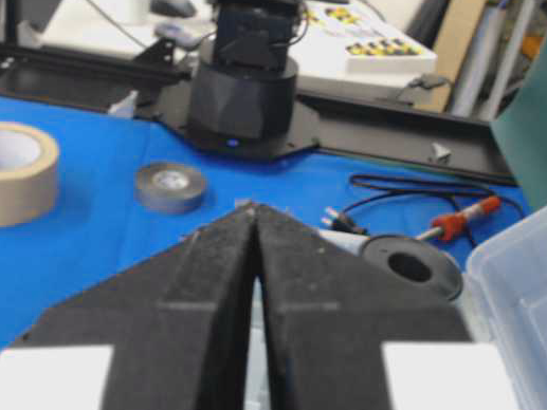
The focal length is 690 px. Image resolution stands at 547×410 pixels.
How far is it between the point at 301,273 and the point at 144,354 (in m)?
0.03

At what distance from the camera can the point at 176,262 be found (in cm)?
11.3

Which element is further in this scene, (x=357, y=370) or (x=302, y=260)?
(x=302, y=260)

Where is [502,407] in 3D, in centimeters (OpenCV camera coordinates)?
(2.5, 2.3, 7.7)

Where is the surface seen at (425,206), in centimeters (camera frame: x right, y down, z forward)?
(15.6, 0.2, 70.7)

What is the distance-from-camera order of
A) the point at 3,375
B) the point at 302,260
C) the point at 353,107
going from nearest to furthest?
the point at 3,375, the point at 302,260, the point at 353,107

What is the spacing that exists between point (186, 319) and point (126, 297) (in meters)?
0.01

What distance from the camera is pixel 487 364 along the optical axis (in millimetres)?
79

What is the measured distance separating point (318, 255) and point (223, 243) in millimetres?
19

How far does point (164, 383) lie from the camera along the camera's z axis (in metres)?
0.08

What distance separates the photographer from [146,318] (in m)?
0.09

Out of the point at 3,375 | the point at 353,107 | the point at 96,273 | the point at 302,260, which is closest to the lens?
the point at 3,375

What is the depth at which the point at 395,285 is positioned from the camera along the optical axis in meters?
0.10

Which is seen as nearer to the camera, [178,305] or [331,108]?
[178,305]

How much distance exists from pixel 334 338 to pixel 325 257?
0.03 metres

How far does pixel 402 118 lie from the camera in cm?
88.2

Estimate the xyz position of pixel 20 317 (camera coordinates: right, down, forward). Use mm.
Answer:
(-189, 84, 511)

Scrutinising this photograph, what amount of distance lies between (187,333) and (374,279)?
3.1cm

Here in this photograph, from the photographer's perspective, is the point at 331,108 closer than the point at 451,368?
No

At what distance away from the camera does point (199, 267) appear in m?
0.11

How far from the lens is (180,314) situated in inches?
3.51

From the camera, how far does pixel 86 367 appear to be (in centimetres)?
7.8
